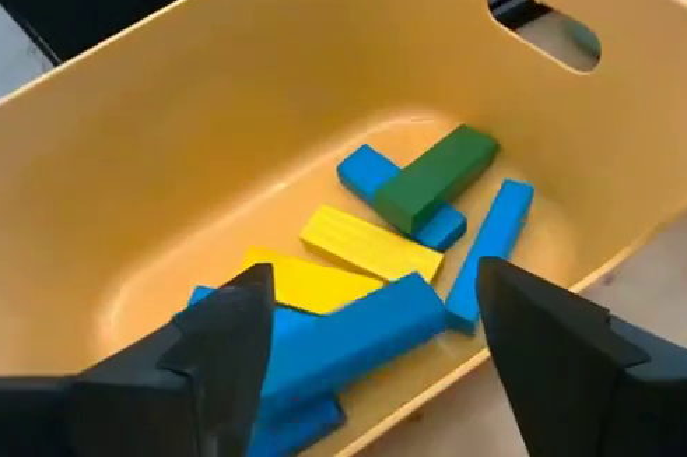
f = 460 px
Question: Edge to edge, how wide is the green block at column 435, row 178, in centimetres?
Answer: Around 2.7 cm

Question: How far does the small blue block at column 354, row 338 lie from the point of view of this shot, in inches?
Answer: Around 7.4 in

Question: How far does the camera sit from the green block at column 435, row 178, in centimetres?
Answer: Around 23.3 cm

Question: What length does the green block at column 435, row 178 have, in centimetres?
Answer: Around 7.1 cm

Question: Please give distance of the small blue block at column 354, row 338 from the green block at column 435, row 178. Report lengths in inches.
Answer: Around 3.7 in

